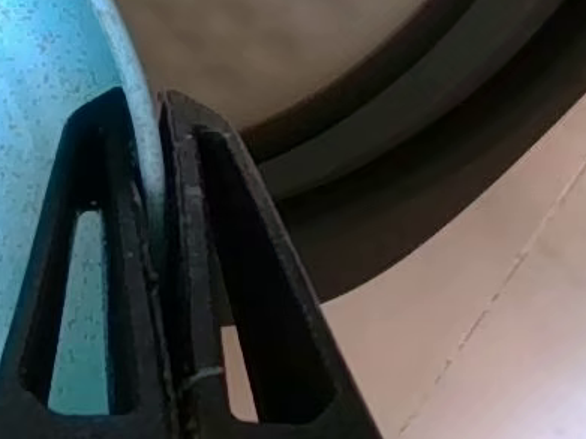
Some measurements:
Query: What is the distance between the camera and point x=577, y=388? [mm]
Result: Depth: 448 millimetres.
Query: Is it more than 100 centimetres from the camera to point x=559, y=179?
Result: Nope.
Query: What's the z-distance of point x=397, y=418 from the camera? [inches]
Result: I'd say 17.7 inches.
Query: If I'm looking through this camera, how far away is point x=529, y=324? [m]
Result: It's roughly 0.430 metres from the lens.
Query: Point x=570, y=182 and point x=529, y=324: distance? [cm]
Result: roughly 6.6 centimetres
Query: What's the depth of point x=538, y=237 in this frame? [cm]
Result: Roughly 41.0 centimetres.
